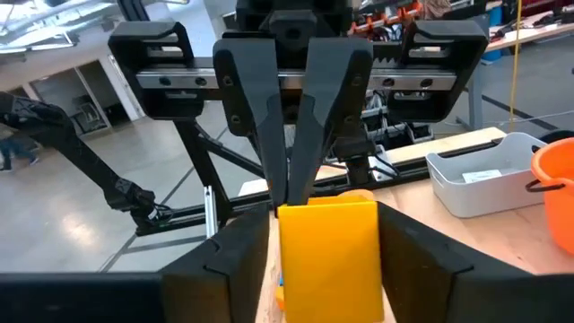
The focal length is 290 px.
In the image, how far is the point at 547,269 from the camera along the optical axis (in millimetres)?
399

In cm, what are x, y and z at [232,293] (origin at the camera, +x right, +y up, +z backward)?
(-1.2, -2.8, -6.1)

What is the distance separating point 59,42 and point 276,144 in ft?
18.754

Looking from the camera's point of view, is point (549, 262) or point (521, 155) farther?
point (521, 155)

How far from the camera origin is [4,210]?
415.0 centimetres

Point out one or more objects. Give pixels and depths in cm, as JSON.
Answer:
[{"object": "brick", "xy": [327, 247], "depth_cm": 9.0}]

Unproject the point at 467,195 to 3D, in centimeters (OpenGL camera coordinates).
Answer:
(31.1, -5.5, -49.7)

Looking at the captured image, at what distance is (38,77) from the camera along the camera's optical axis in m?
4.395

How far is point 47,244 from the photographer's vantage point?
287.5 centimetres

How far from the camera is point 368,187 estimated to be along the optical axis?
0.686 m

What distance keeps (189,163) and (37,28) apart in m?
3.027

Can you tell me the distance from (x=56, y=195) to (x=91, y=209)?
139.6 centimetres

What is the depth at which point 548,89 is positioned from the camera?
276.5 cm

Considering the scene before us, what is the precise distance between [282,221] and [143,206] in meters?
0.802

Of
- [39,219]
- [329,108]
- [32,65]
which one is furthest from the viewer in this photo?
[32,65]

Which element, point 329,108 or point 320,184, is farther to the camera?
point 320,184

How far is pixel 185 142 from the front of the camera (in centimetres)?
66.8

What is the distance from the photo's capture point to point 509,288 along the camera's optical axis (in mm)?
44
